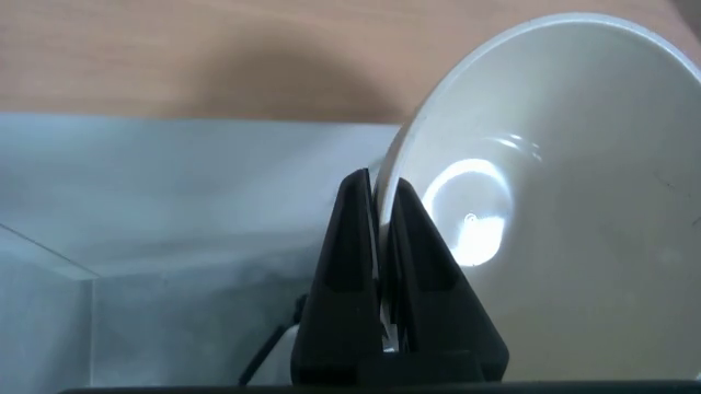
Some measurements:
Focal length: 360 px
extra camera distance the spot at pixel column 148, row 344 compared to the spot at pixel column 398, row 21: 53.0 centimetres
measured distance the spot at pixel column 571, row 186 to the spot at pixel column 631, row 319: 6.0 centimetres
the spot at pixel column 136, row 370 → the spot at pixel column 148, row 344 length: 5.3 centimetres
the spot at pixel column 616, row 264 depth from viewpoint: 15.5 centimetres
